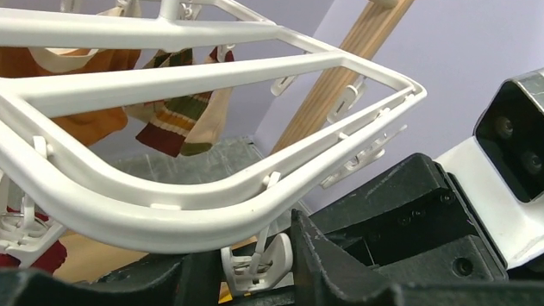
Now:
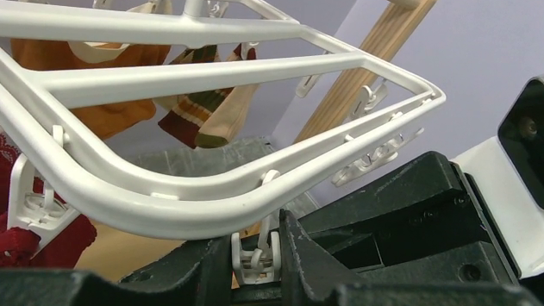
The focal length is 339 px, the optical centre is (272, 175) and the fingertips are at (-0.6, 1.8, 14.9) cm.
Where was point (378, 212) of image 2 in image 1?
[370, 214]
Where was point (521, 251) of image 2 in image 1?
[505, 242]
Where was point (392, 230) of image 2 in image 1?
[381, 231]
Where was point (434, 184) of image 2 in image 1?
[422, 184]
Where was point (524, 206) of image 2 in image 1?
[504, 200]
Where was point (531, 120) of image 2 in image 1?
[507, 119]
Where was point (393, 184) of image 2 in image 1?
[383, 187]
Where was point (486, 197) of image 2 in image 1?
[468, 194]
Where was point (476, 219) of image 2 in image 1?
[463, 215]
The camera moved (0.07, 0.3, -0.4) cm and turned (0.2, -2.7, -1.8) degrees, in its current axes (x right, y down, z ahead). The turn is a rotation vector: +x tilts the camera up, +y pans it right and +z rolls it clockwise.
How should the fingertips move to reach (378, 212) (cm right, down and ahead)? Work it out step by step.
Same point in image 1: (370, 214)
Lens distortion: small
With the camera's turn undone = (370, 214) rotated by (-0.2, 2.7, 1.8) degrees = (386, 219)
Disparity in x = 386 - 378 = 8 px, too small to triangulate
Depth by eye ≈ 15.1 cm
Right of the camera = (x - centre x) × depth / focal length = (378 - 272) × 15.1 / 339 = 4.7 cm
Down from the camera = (y - centre y) × depth / focal length = (212 - 175) × 15.1 / 339 = 1.6 cm
From the fingertips = (right, down, depth) - fingertips = (4.7, 1.6, 15.1) - (-0.6, 1.8, 14.9) = (5.3, -0.2, 0.2) cm
Between the fingers? no
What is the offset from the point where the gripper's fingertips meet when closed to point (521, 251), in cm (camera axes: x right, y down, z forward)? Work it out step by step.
Same point in image 1: (505, 242)
Lens distortion: small
With the camera's turn undone = (505, 242) rotated by (-0.2, 2.7, 1.8) degrees = (527, 253)
Disparity in x = 527 - 521 = 6 px, too small to triangulate
Depth by eye ≈ 13.8 cm
Right of the camera ≈ 10.3 cm
Down from the camera ≈ 3.1 cm
From the fingertips = (right, down, depth) - fingertips = (10.3, 3.1, 13.8) - (-0.6, 1.8, 14.9) = (10.9, 1.3, -1.1) cm
Between the fingers? no
